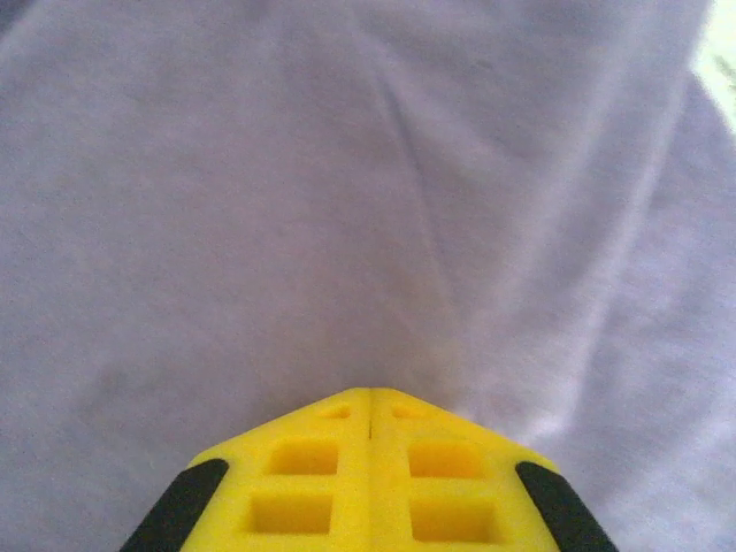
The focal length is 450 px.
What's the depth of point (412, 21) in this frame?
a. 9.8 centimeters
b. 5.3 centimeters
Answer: a
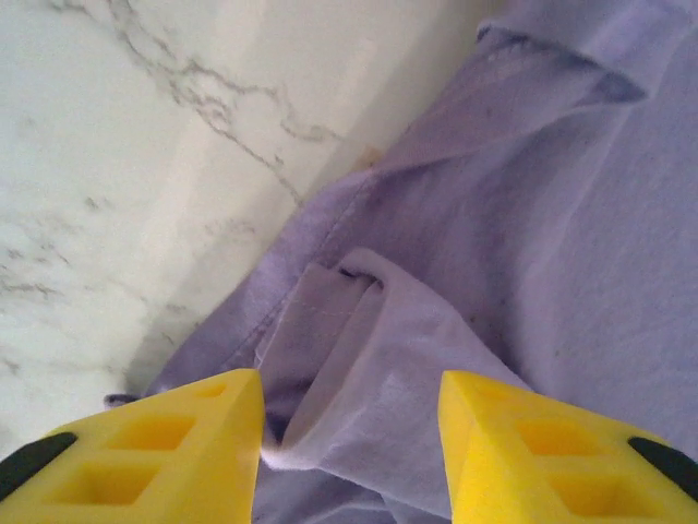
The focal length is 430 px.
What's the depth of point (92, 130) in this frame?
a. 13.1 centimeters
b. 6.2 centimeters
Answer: a
